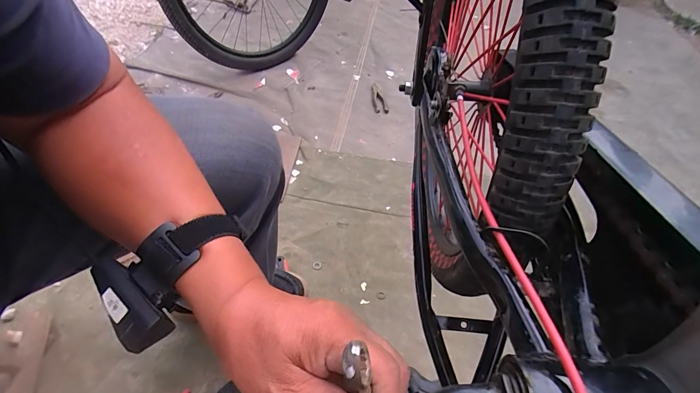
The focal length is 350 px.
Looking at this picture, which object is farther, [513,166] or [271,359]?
[513,166]

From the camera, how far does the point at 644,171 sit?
0.682ft

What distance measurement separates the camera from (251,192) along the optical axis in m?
0.357

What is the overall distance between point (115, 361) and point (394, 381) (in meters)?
0.670

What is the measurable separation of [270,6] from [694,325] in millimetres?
1453

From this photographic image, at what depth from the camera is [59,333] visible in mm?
658

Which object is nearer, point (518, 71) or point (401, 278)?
point (518, 71)

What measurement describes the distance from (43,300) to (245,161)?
2.147 feet

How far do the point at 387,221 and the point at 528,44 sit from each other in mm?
699

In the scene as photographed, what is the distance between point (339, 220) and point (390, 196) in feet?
0.519

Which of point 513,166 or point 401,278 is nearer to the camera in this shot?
point 513,166

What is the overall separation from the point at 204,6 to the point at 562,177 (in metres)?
1.793

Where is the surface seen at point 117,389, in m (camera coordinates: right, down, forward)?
(-0.400, 0.332, 0.603)

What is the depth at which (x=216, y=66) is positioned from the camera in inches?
49.82

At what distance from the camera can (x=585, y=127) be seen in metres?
0.217

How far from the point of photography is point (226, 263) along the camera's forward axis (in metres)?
0.250

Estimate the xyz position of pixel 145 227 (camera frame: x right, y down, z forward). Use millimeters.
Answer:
(-142, 21, 243)

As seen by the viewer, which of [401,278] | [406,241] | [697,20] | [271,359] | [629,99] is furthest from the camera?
[697,20]

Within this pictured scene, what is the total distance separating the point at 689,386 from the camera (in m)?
0.158

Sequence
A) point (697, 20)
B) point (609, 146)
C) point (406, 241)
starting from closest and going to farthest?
point (609, 146), point (406, 241), point (697, 20)

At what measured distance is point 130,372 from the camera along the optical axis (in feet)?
2.073

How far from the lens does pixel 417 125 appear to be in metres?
0.445

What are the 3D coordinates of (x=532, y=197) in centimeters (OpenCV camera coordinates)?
(12.4, 0.1, 24.0)
